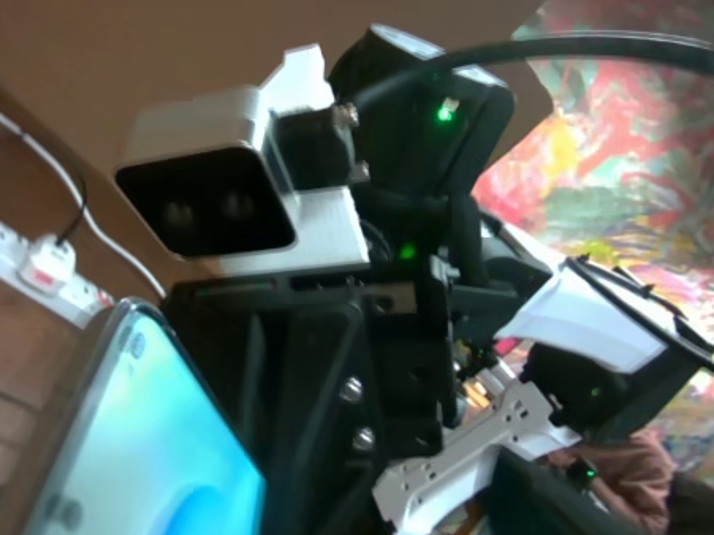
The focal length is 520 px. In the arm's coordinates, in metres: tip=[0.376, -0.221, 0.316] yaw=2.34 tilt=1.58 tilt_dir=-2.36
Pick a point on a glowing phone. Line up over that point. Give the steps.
Glowing phone: pixel (144, 459)
Spot straight below the gripper: (211, 524)
Gap right in the image ≈ -0.023 m
Gap up in the image ≈ -0.007 m (measured parallel to the ground, though from here the point appears above the landing spot)
Image right, in the arm's axes = (cos(yaw), sin(yaw)) = (cos(2.34), sin(2.34)) = (-0.696, 0.718)
Image up, in the arm's axes = (-sin(yaw), cos(yaw)) = (-0.718, -0.696)
Move = gap right × image right + gap up × image up = -0.023 × (-0.696, 0.718) + (-0.007) × (-0.718, -0.696) = (0.021, -0.012) m
Goal = tip + move = (0.376, -0.221) + (0.021, -0.012) = (0.397, -0.233) m
Length of the move = √(0.021² + (-0.012)²) = 0.024 m
Already lined up (within 0.02 m)? 0.024 ≥ 0.02, so no
